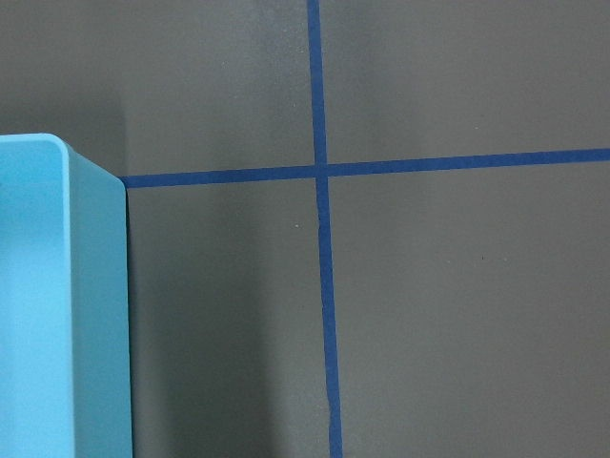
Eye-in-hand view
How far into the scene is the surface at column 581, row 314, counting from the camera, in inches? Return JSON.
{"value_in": 14.2}

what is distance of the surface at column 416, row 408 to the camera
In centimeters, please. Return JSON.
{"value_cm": 35.9}

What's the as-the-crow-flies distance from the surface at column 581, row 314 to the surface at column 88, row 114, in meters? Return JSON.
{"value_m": 0.447}

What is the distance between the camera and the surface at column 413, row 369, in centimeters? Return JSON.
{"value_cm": 36.1}

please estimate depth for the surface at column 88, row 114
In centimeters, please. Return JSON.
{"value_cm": 37.8}

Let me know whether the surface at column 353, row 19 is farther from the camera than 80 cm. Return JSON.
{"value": false}

